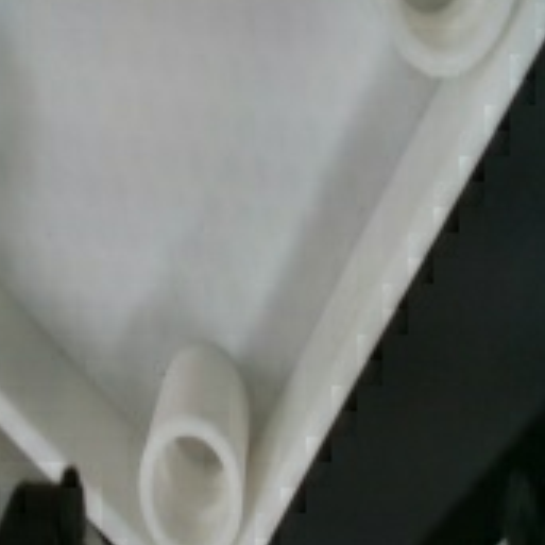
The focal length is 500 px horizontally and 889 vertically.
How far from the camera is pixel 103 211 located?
0.167m

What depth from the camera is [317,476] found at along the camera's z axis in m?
0.189

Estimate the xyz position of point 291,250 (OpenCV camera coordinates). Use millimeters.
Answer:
(6, -4, 170)

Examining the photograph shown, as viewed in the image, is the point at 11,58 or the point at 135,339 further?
the point at 135,339

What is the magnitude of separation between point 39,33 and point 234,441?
9.6cm

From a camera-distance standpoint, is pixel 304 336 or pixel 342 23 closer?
pixel 342 23

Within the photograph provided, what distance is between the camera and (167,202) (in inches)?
6.55

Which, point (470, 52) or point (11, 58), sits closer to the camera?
point (470, 52)

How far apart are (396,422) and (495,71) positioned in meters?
0.081

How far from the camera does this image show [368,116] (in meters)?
0.157

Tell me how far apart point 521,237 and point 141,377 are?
0.432 feet

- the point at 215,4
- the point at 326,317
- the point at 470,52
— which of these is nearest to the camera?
the point at 470,52

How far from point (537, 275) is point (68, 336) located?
0.159m

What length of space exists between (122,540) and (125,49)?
0.095 meters

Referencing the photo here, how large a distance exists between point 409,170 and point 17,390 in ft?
0.428

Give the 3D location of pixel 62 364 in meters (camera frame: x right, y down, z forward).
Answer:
(-0.074, 0.018, 0.176)

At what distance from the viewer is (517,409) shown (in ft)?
0.583

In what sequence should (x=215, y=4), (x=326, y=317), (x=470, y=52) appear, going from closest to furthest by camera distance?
(x=470, y=52) < (x=215, y=4) < (x=326, y=317)

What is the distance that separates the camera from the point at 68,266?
17.2 centimetres

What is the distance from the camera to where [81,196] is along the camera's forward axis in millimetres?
166

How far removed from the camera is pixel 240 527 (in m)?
0.180

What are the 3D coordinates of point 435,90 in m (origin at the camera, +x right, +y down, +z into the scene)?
(0.049, -0.031, 0.152)

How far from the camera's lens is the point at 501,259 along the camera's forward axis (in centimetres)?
16.6
